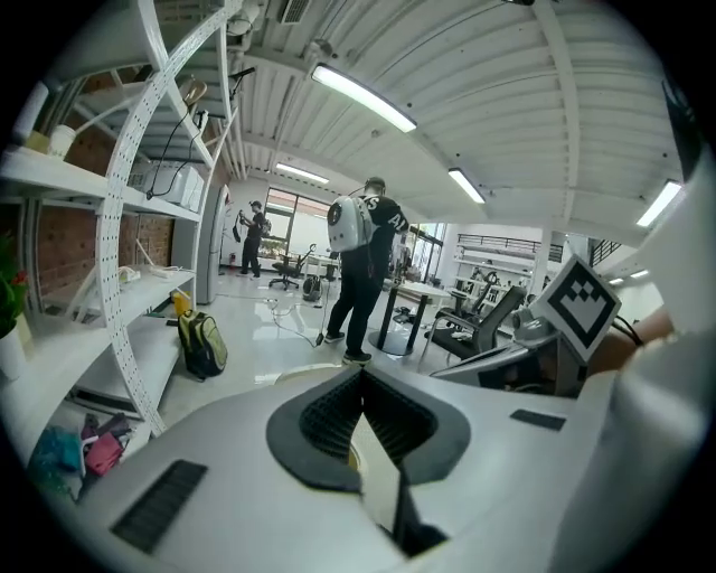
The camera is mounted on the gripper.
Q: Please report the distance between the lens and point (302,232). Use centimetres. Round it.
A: 499 cm
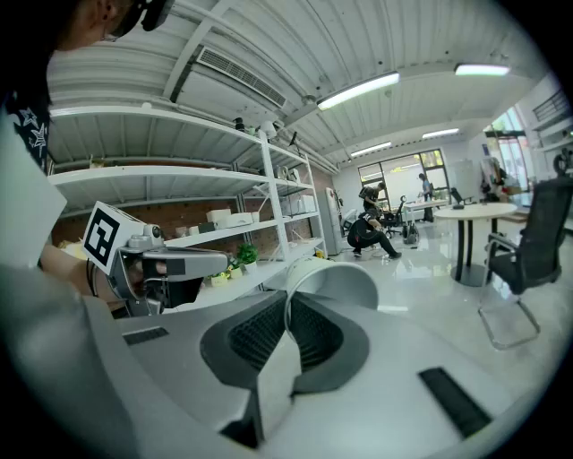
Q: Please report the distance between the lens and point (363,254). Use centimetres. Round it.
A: 250 cm
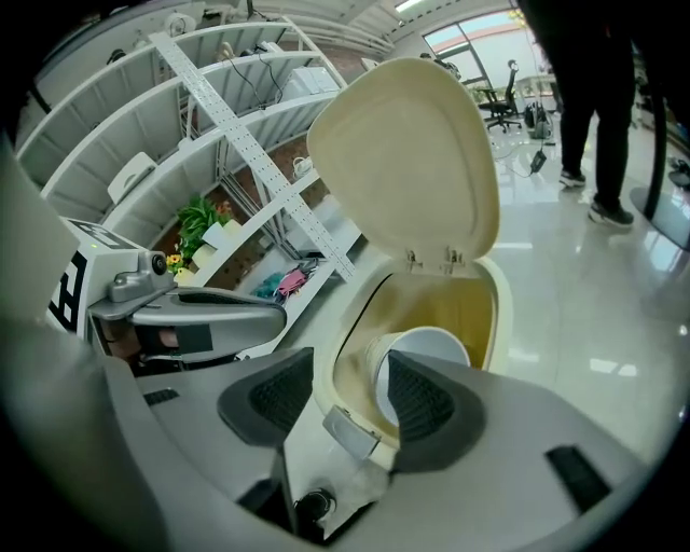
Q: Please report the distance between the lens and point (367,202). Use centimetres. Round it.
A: 21 cm
